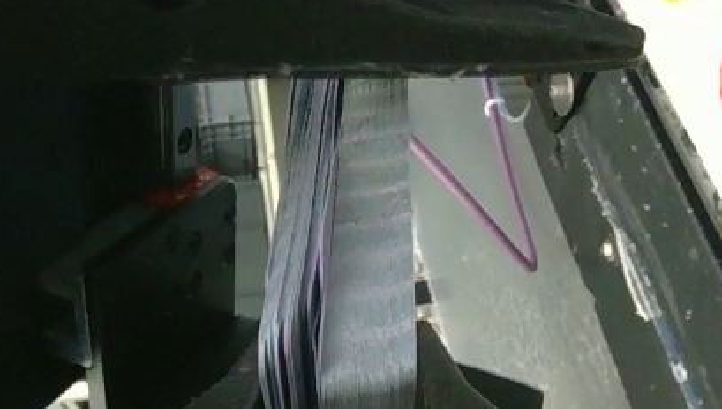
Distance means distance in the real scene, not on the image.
The distance from the spot at (55, 275) to the spot at (546, 242) is 43.0 centimeters.
The real-world distance between the spot at (99, 344) and the spot at (530, 164) is approximately 43.2 centimeters.
The spot at (55, 275) lies at roughly 13.5 centimeters from the camera.
Of the spot at (530, 164) and the spot at (99, 344), the one nearer the lens is the spot at (99, 344).
Measured in 3D, the distance from the spot at (45, 67) to the spot at (286, 249) is 3.8 centimeters.
Of the spot at (546, 242) and the spot at (45, 67), the one nearer the lens is the spot at (45, 67).
When the spot at (166, 141) and the spot at (286, 249) are compared by camera distance, the farther is the spot at (166, 141).
